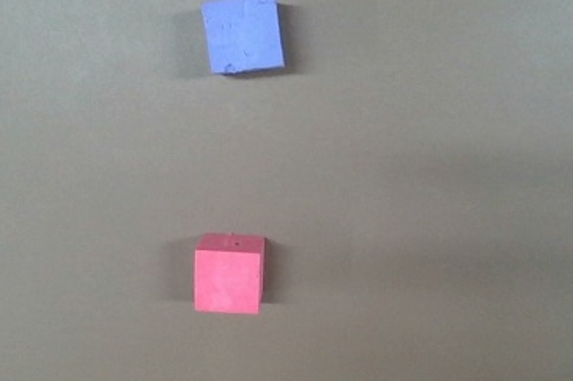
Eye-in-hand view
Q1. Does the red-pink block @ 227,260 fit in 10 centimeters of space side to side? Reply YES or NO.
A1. YES

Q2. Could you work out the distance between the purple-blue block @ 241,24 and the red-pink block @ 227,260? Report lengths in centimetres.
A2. Just about 20.5 centimeters.

